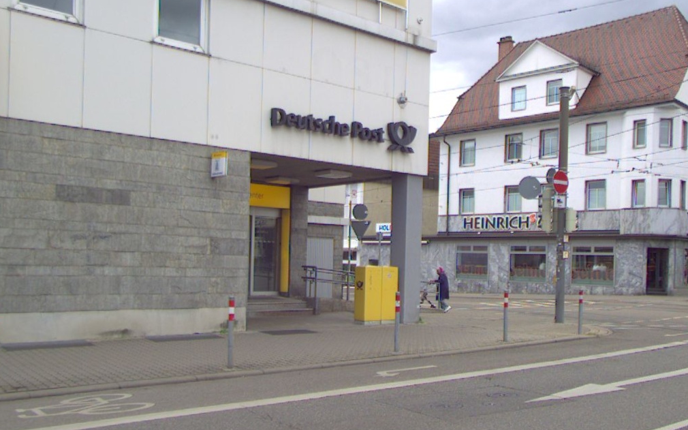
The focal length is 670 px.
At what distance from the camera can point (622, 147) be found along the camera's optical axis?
3519cm

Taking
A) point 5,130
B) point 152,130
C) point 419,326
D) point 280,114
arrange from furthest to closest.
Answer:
point 419,326, point 280,114, point 152,130, point 5,130

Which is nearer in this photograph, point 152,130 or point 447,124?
point 152,130

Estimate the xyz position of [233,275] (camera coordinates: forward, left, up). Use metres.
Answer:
(12.90, 2.13, -1.13)

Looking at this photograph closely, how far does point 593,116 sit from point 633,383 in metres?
30.8

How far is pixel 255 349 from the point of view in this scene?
1041 cm

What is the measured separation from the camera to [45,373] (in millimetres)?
8109

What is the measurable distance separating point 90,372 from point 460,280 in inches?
1403

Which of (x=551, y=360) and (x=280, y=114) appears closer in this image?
(x=551, y=360)

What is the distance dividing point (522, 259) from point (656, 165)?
13.4 m

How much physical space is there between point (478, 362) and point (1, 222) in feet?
25.0

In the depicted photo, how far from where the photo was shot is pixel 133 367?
8724mm

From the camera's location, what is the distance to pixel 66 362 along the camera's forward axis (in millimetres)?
8839

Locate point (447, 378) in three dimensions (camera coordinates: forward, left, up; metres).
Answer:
(8.74, -1.36, -2.08)

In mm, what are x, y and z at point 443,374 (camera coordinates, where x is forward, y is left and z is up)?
(8989, -1352, -2081)

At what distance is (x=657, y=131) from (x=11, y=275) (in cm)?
3859

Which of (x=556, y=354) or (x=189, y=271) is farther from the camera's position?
(x=189, y=271)

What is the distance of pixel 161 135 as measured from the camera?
1207 cm

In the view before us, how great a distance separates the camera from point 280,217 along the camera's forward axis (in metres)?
19.6

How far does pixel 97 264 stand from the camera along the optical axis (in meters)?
11.3

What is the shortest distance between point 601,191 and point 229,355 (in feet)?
101

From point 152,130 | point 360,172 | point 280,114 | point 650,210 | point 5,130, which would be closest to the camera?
point 5,130

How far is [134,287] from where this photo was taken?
1166 cm
